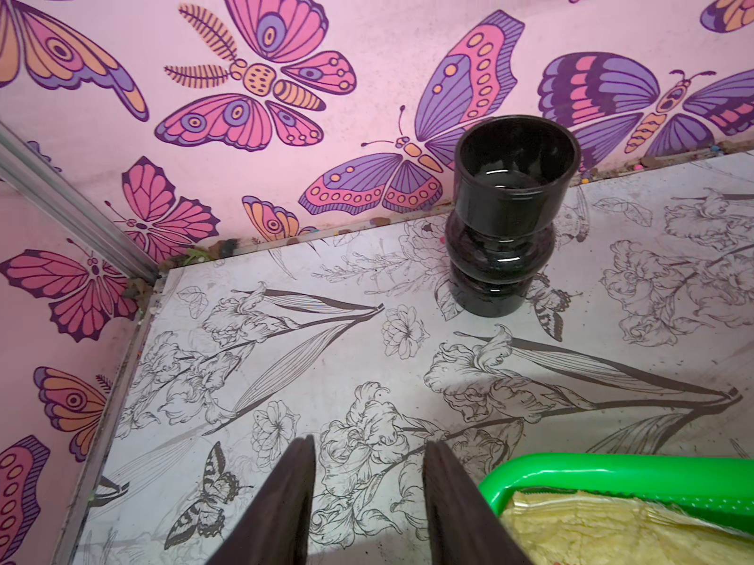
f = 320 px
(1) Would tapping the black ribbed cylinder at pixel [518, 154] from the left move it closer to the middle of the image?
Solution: No
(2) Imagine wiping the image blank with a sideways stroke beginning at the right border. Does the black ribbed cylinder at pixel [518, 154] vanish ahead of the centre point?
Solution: Yes
